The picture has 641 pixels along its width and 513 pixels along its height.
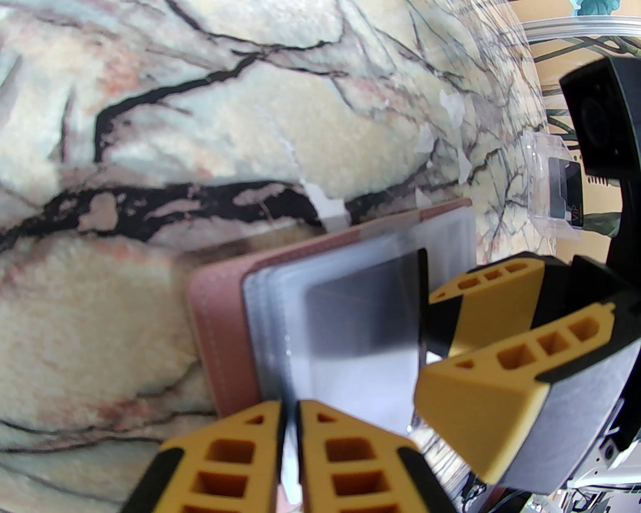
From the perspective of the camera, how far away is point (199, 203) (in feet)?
0.28

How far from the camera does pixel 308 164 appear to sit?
10.7 centimetres

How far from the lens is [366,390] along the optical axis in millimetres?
117

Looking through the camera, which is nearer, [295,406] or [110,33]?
[110,33]

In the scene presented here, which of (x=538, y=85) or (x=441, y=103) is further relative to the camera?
(x=538, y=85)

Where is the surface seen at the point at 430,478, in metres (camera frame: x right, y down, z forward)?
(0.027, 0.045, 0.048)

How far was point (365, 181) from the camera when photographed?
0.12 m

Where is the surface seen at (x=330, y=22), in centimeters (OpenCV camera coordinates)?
(1.6, -9.1, 11.1)

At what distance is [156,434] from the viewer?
0.08 meters

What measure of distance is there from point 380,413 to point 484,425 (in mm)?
66

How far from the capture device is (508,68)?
28.6cm

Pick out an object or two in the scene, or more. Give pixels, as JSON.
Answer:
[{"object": "dark card", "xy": [563, 193]}]

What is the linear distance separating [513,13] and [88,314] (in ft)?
2.52

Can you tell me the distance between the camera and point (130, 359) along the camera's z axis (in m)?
0.08

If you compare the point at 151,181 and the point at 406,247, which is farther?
the point at 406,247

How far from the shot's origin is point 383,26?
0.13 meters

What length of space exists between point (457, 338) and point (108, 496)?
0.473ft

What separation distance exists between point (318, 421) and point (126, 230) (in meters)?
0.07
